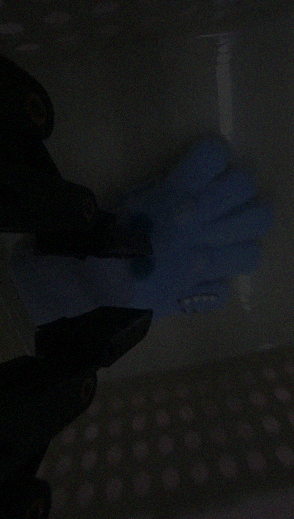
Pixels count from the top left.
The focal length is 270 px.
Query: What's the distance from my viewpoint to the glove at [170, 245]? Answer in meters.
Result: The depth is 0.129m.
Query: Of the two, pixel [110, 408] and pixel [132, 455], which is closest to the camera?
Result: Pixel [132, 455], I think.
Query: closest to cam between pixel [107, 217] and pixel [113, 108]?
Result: Pixel [107, 217] is closer to the camera.
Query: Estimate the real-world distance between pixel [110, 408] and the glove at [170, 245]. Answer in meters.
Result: Somewhere around 0.120m.
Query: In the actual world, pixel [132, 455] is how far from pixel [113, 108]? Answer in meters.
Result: About 0.183m.
